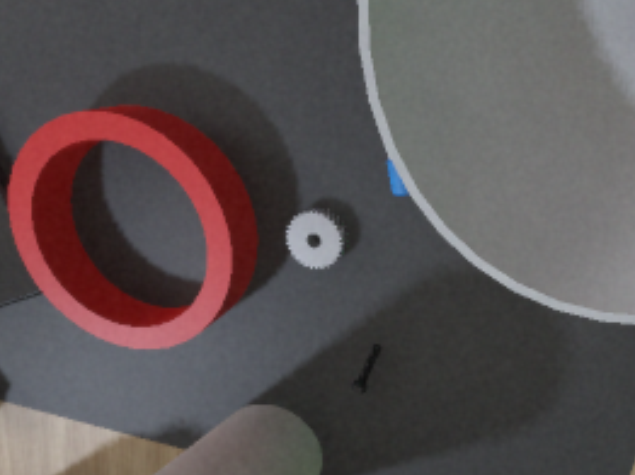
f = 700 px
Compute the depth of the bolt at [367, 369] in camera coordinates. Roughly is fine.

Somewhere near 12 inches.

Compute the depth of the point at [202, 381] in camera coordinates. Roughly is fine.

Somewhere near 13 inches.

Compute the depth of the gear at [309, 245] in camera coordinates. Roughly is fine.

Somewhere near 11 inches.

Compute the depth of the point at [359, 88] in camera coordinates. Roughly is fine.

Somewhere near 11 inches.

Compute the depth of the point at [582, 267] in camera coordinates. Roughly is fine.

Somewhere near 9 inches.

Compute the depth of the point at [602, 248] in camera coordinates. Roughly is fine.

Somewhere near 9 inches.

